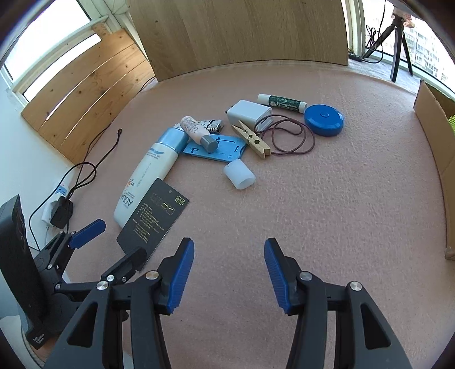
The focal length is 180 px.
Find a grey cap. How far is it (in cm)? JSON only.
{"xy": [209, 144], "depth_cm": 18.7}
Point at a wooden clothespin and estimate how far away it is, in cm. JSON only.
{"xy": [255, 142], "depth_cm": 18.1}
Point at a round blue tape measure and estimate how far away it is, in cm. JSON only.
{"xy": [323, 119], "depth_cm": 16.5}
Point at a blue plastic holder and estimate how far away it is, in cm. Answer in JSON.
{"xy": [231, 148], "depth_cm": 19.7}
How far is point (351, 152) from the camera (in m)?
0.151
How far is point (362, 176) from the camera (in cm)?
13.6
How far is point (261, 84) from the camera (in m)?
0.257
